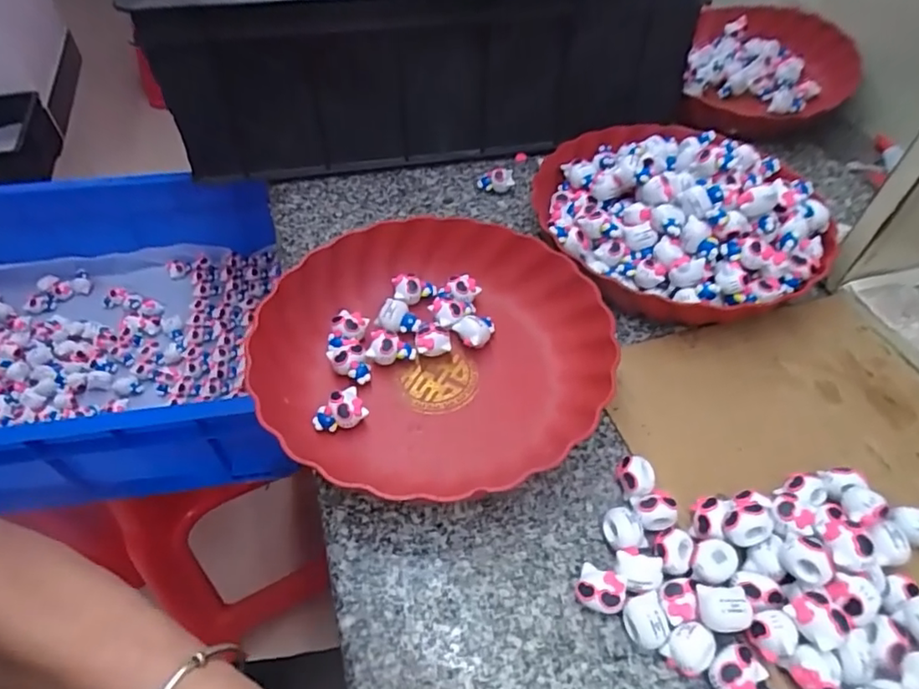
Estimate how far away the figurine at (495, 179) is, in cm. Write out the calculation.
Endpoints: (476, 181), (515, 182)
Real size ≈ 3.8 cm
Apparent size = √((515 - 476)² + (182 - 181)²) = 39 px
Focal length ≈ 580 px
Depth = focal length × real size / apparent size = 580 × 3.8 / 39 = 56.5 cm
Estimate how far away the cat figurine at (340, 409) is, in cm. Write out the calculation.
Endpoints: (313, 426), (361, 400)
Real size ≈ 3.7 cm
Apparent size = √((361 - 313)² + (426 - 400)²) = 55 px
Depth = focal length × real size / apparent size = 580 × 3.7 / 55 = 39.0 cm
